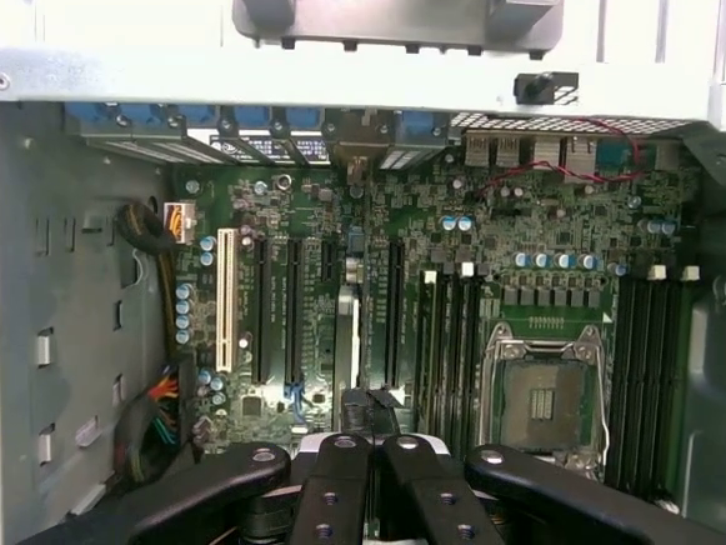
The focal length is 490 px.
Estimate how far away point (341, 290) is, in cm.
30.2
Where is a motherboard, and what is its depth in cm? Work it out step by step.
Position in the image: (451, 283)
Edge pixels: (178, 295), (619, 306)
Span in the image = sqrt((619 - 178)**2 + (306 - 295)**2) = 441 px
Physical span ~ 27.2 cm
Depth = focal length * physical span / span in the image = 490 * 27.2 / 441 = 30.2 cm
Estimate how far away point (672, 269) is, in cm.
29.4
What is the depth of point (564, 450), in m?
0.308
